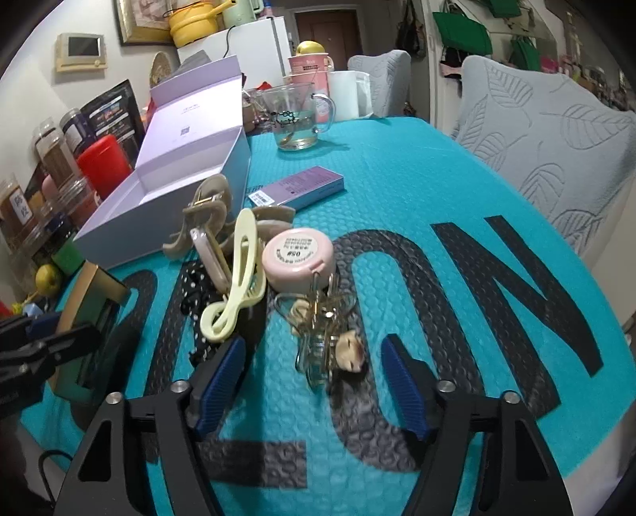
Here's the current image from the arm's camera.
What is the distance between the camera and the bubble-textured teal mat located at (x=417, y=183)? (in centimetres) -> 23.9
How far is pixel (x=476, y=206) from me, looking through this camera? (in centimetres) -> 19.8
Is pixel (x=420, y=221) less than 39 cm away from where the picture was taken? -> yes
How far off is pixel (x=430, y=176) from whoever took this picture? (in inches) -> 9.7
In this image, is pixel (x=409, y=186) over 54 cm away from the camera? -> no
